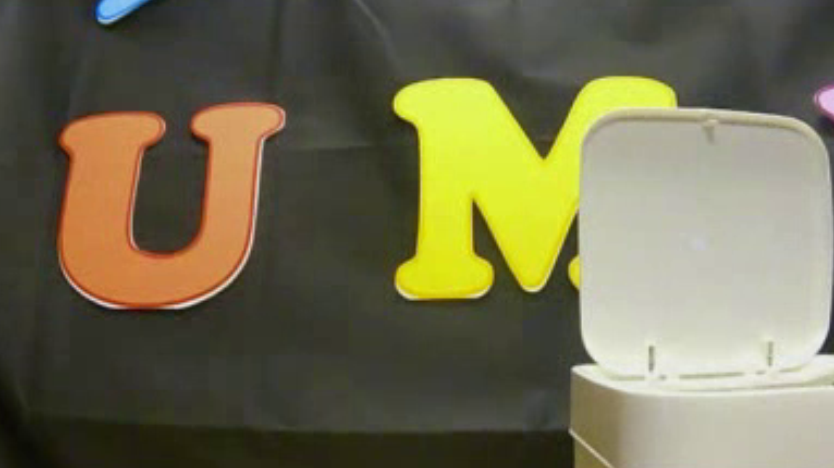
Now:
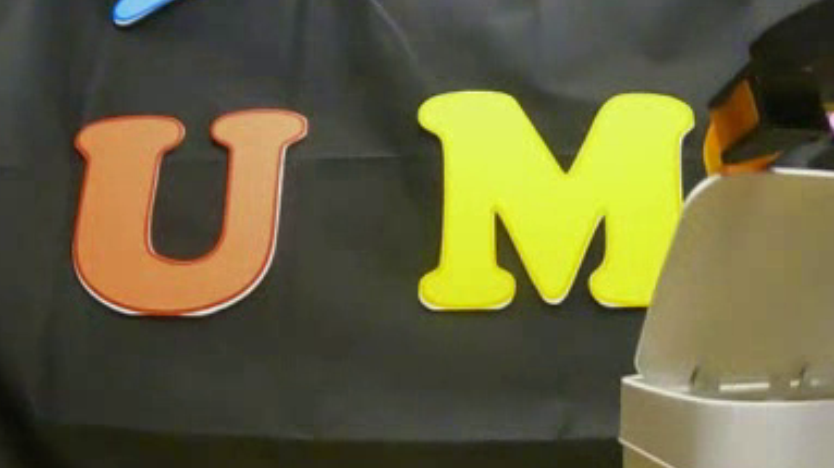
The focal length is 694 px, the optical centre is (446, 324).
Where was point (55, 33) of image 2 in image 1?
[40, 33]
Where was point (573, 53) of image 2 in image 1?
[552, 37]
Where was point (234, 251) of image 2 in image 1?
[213, 243]
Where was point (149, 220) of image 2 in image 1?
[131, 215]
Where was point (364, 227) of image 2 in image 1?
[342, 217]
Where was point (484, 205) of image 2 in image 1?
[461, 193]
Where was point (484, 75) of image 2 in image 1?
[461, 62]
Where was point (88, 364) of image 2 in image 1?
[73, 358]
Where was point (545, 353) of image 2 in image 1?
[523, 342]
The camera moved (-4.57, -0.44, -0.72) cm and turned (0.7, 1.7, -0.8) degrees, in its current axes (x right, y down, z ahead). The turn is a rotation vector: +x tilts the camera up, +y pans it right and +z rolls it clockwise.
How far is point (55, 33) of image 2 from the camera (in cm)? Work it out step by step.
In image 1: (40, 33)
Lens distortion: too large to triangulate
Depth ≈ 74.7 cm
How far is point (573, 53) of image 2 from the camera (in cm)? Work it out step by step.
In image 1: (552, 37)
Lens distortion: too large to triangulate
Depth ≈ 80.9 cm
